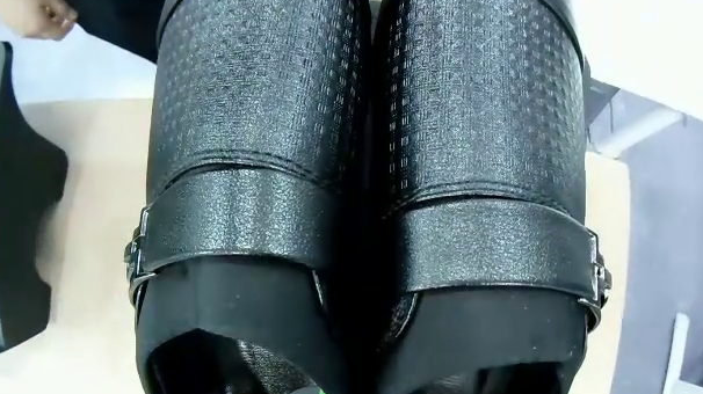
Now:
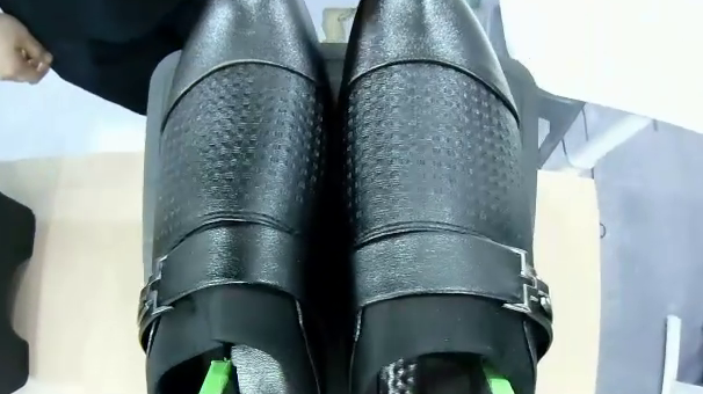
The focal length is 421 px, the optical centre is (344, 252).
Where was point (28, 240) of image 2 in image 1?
[59, 181]
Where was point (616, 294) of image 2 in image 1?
[629, 287]
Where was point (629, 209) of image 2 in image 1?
[648, 203]
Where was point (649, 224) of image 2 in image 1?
[666, 220]
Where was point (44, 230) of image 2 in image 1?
[76, 172]
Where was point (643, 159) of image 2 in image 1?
[666, 155]
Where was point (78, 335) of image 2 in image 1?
[105, 280]
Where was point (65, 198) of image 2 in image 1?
[100, 142]
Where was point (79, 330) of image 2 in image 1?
[107, 275]
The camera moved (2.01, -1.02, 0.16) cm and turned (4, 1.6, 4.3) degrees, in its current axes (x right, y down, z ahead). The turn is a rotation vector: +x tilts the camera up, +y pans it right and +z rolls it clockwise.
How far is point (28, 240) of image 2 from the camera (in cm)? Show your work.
Match in image 1: (59, 181)
Lens distortion: too large to triangulate
Estimated depth ≈ 31.1 cm
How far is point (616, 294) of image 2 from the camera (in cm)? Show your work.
Match in image 1: (629, 287)
Lens distortion: too large to triangulate
Estimated depth ≈ 113.5 cm
